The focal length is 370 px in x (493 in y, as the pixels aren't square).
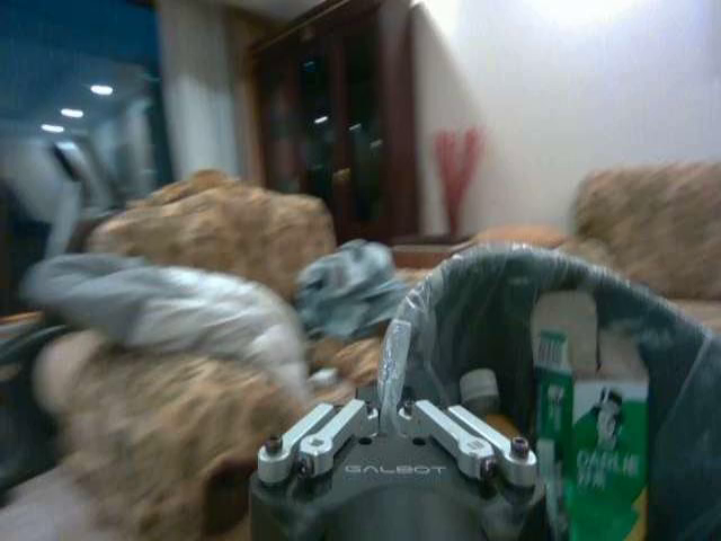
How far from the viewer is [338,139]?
2.935 meters

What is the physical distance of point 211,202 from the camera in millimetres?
1360

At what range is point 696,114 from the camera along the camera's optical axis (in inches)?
76.54

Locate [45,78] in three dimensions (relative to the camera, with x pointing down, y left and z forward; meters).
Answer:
(-1.066, 2.315, 2.645)

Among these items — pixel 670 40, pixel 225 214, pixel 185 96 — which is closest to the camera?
pixel 225 214

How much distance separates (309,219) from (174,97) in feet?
6.802

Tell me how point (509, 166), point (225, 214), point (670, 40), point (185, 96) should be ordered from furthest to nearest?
point (185, 96) → point (509, 166) → point (670, 40) → point (225, 214)

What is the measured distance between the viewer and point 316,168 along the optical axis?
10.244 ft

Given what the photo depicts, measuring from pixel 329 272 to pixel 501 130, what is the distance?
1.768 m

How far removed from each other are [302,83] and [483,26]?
1477 millimetres

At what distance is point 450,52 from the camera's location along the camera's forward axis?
2730 mm

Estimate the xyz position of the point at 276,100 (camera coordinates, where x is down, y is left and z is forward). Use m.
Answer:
(-1.185, 0.805, 3.330)

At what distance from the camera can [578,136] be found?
228.3cm

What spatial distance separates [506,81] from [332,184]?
4.620ft

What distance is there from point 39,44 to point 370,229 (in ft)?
8.288

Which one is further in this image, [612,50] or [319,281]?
[612,50]

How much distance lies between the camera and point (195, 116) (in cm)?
320.5

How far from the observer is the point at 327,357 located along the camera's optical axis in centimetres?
126.9

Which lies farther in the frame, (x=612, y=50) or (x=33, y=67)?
(x=33, y=67)

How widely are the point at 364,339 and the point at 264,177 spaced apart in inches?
100.31

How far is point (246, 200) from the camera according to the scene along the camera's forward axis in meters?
1.462

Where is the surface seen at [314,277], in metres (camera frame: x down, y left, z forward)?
(0.009, 0.194, 1.420)

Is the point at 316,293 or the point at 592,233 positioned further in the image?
the point at 592,233
